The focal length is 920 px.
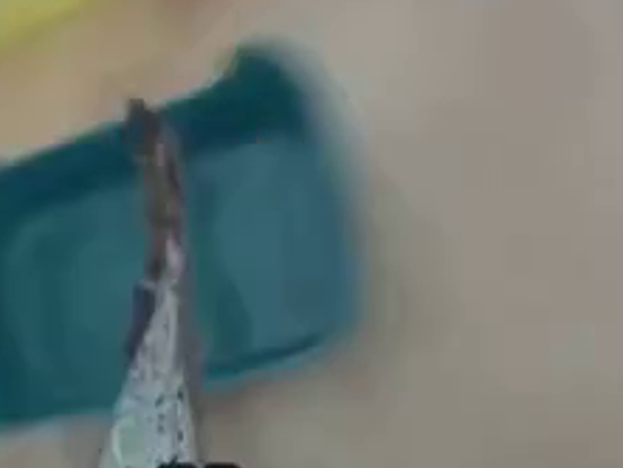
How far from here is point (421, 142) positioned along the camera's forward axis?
338mm

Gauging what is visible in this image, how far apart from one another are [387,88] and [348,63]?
1.8 cm

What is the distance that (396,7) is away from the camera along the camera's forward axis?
35.0 centimetres

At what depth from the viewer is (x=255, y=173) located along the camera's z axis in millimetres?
346

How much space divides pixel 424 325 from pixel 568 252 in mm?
50

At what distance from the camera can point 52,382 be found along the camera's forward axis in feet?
1.130

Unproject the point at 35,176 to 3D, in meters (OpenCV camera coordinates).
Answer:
(-0.104, -0.023, 0.337)

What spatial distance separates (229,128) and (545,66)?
10.6cm

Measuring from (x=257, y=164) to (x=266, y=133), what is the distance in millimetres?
12

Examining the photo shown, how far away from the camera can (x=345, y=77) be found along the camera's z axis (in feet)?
1.146

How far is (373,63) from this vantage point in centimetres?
34.8

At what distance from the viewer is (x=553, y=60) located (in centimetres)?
33.4

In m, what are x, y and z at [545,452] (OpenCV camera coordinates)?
(0.073, 0.071, 0.308)

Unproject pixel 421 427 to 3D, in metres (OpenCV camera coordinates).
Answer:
(0.036, 0.066, 0.318)

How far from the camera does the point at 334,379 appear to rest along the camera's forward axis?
32.7cm

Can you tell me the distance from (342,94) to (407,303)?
8.0 centimetres

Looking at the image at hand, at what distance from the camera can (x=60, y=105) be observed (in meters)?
0.375

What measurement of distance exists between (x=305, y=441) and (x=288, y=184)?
0.093 meters
